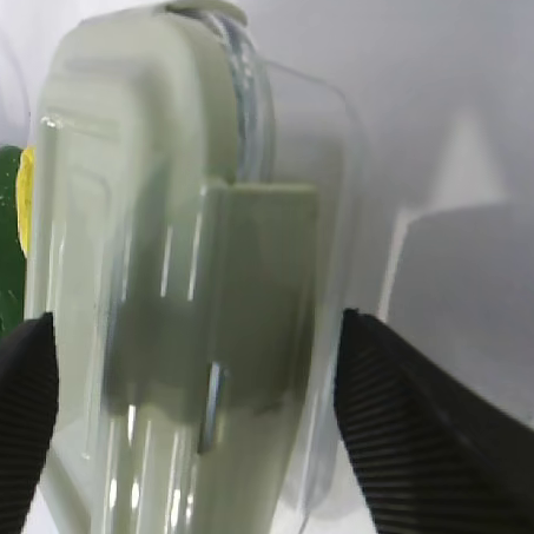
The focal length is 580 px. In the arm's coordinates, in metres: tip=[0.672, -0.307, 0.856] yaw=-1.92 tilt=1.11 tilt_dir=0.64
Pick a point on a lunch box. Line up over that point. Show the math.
Lunch box: pixel (172, 297)
Spot straight below the gripper: (194, 351)
Gap right in the picture ≈ 0.009 m (measured in the arm's xy plane; from this camera angle, the point appears left of the landing spot)
Gap up in the picture ≈ 0.012 m
Picture right, in the arm's axes = (cos(yaw), sin(yaw)) = (cos(-1.92), sin(-1.92)) = (-0.342, -0.940)
Picture up, in the arm's axes = (-sin(yaw), cos(yaw)) = (0.940, -0.342)
Move = gap right * picture right + gap up * picture up = 0.009 * (-0.342, -0.940) + 0.012 * (0.940, -0.342) = (0.008, -0.013) m
Target = tip + move = (0.672, -0.307) + (0.008, -0.013) = (0.680, -0.320) m
Length of the move = sqrt(0.008^2 + (-0.013)^2) = 0.015 m
Already lined up (within 0.02 m)? 0.015 < 0.02, so yes
